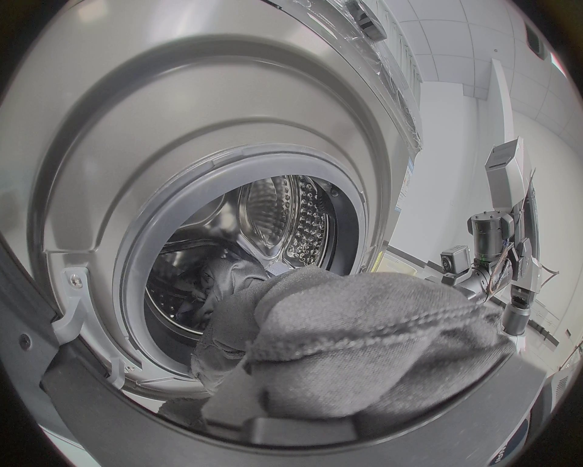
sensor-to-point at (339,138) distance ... 0.13 m
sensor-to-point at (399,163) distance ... 0.22 m
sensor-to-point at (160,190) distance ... 0.07 m
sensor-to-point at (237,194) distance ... 0.37 m
